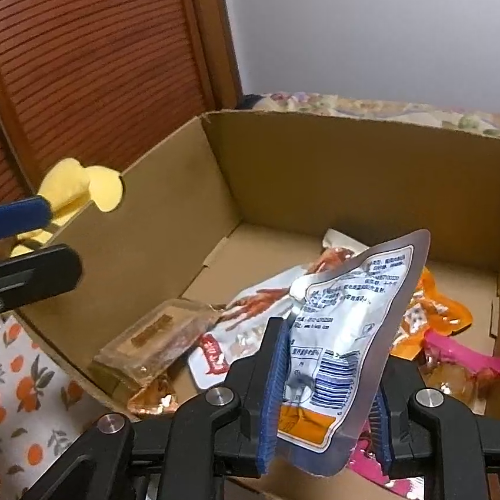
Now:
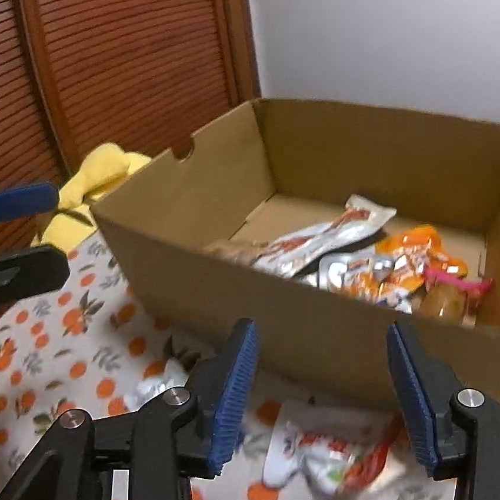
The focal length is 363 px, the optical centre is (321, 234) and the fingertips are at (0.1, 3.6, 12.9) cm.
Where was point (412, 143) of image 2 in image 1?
[402, 166]
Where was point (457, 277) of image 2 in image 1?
[462, 341]
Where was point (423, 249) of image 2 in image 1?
[417, 300]
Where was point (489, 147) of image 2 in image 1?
out of view
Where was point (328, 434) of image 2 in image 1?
out of view
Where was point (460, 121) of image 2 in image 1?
[470, 137]
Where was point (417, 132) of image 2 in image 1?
[408, 151]
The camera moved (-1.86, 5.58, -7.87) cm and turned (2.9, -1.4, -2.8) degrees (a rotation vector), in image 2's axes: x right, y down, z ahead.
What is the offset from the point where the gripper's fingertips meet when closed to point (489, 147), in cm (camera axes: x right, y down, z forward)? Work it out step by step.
In image 1: out of view, so can't triangulate
Depth ≈ 31.1 cm
Right of the camera ≈ 15.8 cm
Down from the camera ≈ -8.2 cm
From the fingertips = (right, down, depth) - fingertips = (15.8, -8.2, 31.1) - (0.1, 3.6, 12.9) = (15.7, -11.8, 18.2) cm
Between the fingers? no
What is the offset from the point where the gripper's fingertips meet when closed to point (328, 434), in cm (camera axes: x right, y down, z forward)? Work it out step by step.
In image 1: out of view, so can't triangulate
Depth ≈ 21.4 cm
Right of the camera ≈ 0.5 cm
Down from the camera ≈ 13.2 cm
From the fingertips = (right, down, depth) - fingertips = (0.5, 13.2, 21.4) - (0.1, 3.6, 12.9) = (0.4, 9.6, 8.5) cm
Between the fingers? no
